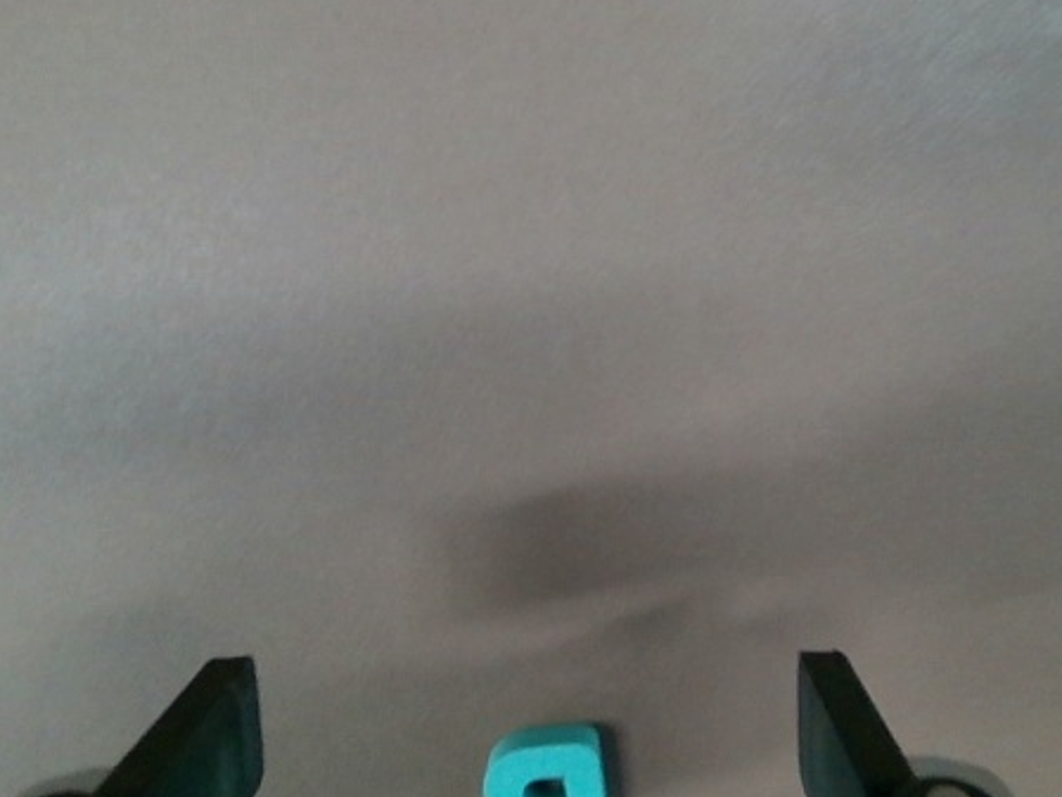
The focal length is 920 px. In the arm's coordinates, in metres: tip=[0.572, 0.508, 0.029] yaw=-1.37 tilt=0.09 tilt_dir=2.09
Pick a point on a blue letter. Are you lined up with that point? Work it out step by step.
Blue letter: pixel (546, 779)
Going straight down, the gripper lands at: (549, 600)
Error right in the picture: about -0.001 m
Error up in the picture: about -0.041 m
Picture right, in the arm's axes = (cos(yaw), sin(yaw)) = (cos(-1.37), sin(-1.37)) = (0.199, -0.980)
Picture up, in the arm's axes = (-sin(yaw), cos(yaw)) = (0.980, 0.199)
Move = error right * picture right + error up * picture up = -0.001 * (0.199, -0.980) + (-0.041) * (0.980, 0.199) = (-0.040, -0.007) m
Target = tip + move = (0.572, 0.508) + (-0.040, -0.007) = (0.532, 0.501) m
Distance to move = sqrt((-0.040)^2 + (-0.007)^2) = 0.041 m
Lined up (within 0.02 m)? 0.041 >= 0.02, so no
